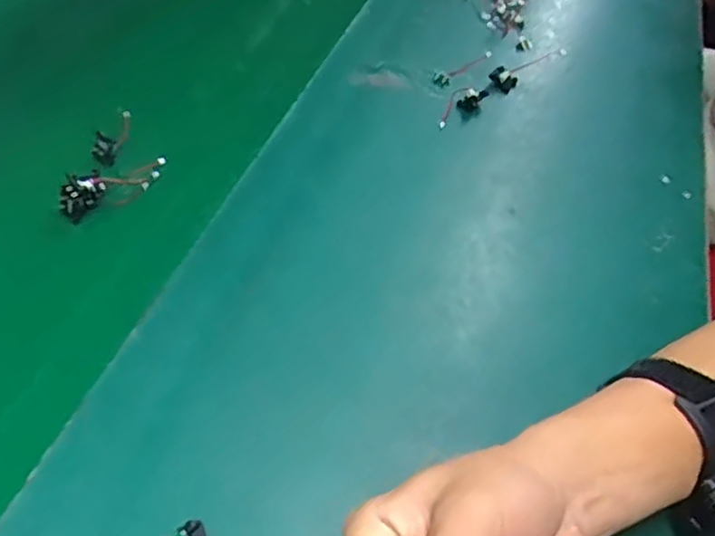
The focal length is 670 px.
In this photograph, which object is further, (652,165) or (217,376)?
(652,165)

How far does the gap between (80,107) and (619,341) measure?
2.123ft

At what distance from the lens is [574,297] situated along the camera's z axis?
47.3cm

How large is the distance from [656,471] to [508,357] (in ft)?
0.599

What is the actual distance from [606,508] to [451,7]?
55.0cm

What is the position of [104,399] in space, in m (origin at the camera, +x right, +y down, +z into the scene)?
(-0.145, 0.076, 0.388)

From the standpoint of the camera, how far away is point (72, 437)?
37.2cm

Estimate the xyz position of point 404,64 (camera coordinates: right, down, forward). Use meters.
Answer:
(0.043, -0.187, 0.618)

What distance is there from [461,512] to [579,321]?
27.3 cm

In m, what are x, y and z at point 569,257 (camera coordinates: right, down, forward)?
(0.152, -0.007, 0.478)

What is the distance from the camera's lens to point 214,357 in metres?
0.418

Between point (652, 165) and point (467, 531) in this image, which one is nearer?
point (467, 531)

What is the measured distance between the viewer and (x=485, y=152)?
1.762ft

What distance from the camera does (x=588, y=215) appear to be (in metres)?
0.494

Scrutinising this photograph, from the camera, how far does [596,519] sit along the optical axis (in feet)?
0.904

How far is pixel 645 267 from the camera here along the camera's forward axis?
0.456 metres

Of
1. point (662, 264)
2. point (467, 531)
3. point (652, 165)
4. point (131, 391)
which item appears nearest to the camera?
point (467, 531)

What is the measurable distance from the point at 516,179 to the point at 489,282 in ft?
0.277

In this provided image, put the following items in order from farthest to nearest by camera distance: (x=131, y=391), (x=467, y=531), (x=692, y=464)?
(x=131, y=391)
(x=692, y=464)
(x=467, y=531)

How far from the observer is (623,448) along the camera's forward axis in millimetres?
292

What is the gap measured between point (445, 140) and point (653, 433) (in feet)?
1.030

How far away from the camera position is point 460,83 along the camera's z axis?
1.926 feet

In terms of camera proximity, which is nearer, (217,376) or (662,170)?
(217,376)
